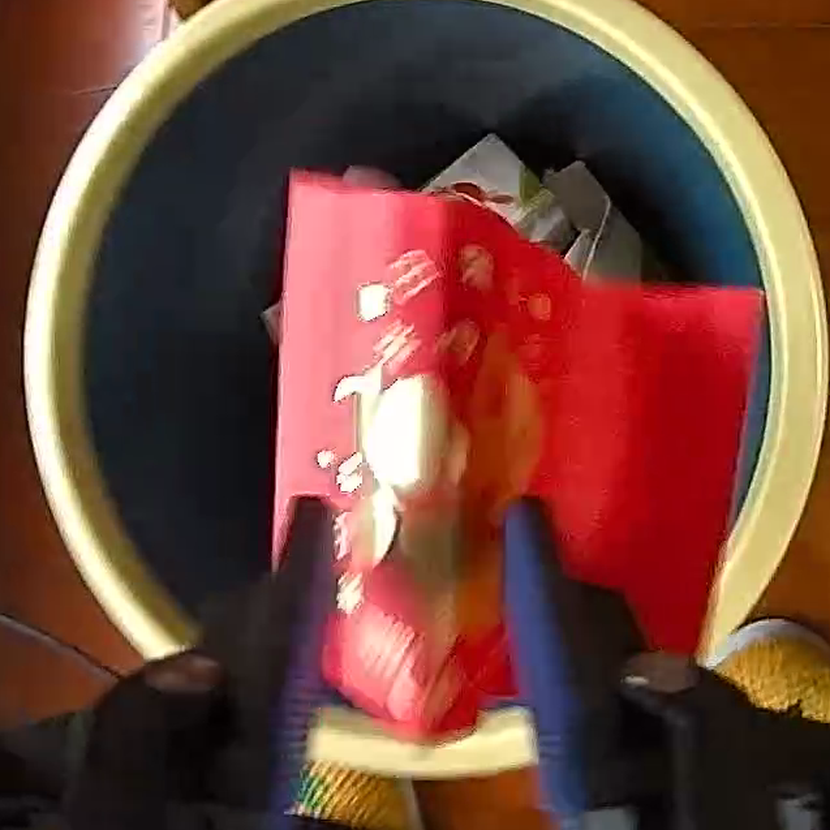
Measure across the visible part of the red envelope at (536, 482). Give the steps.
Real span ~ 8.8 cm
Endpoints: (276, 441), (729, 513)
Apparent span = sqrt((729 - 276)**2 + (513 - 441)**2) = 459 px
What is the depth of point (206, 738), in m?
0.072
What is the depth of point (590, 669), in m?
0.083
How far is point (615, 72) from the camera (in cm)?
21.7
